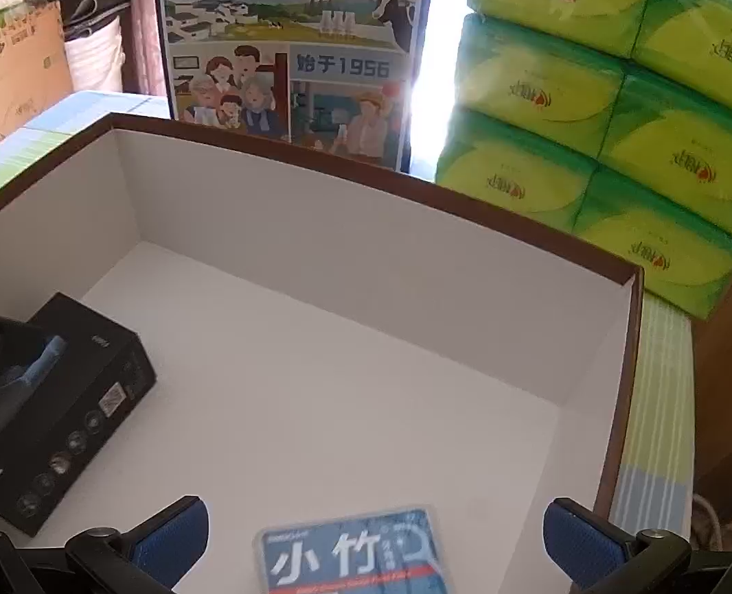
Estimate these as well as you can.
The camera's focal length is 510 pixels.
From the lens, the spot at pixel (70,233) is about 0.31 m away.
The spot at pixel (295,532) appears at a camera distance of 0.21 m.
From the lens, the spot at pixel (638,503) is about 0.25 m away.
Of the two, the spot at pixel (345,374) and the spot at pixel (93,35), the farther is the spot at pixel (93,35).
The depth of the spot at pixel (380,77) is 0.39 m.
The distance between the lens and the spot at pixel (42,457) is 0.21 m.
